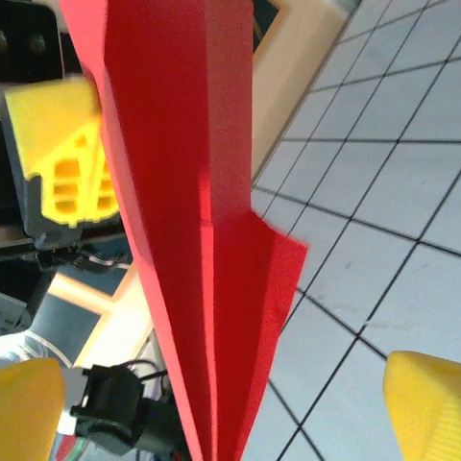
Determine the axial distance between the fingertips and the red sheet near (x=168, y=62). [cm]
The approach-axis offset between the TCP and the red sheet is 2.7 cm.
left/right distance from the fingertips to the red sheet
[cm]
The lateral offset of the red sheet from the gripper fingertips is 1.2 cm left.
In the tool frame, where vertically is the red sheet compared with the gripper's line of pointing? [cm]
The TCP, moving up or down in the tool frame to center on the red sheet, needs to go 6.9 cm up.
